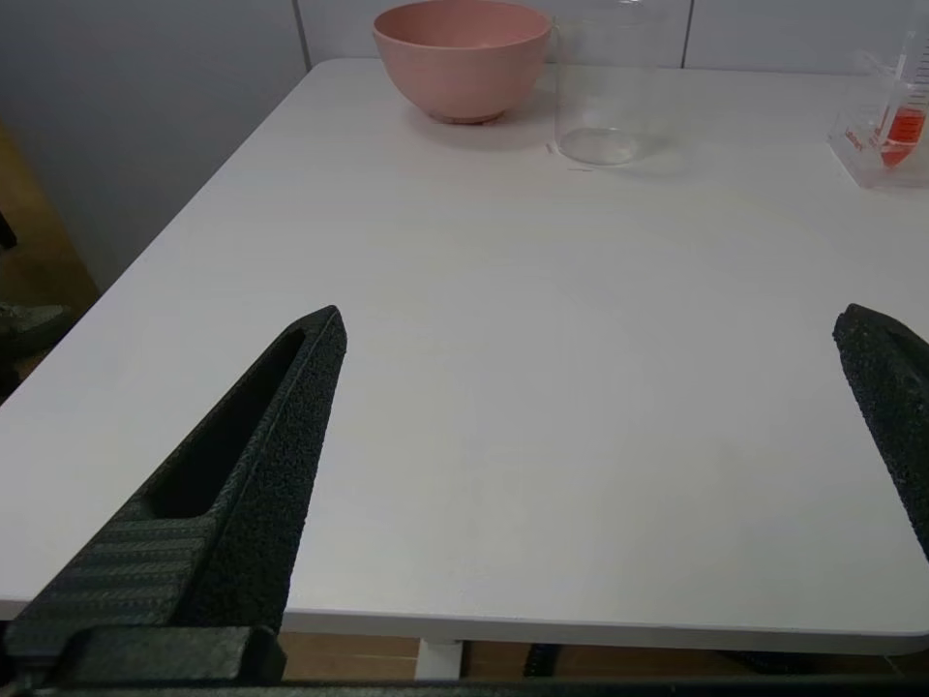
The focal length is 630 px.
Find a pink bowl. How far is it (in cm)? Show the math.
Pixel: (489, 51)
Opposite edges: (383, 61), (542, 61)
Apparent size = 542 − 383 = 159 px
Real size ≈ 12.6 cm
Depth = focal length × real size ÷ apparent size = 630 × 12.6 ÷ 159 = 49.9 cm
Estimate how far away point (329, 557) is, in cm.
24.6
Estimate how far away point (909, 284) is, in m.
0.379
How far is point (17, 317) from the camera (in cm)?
143.9
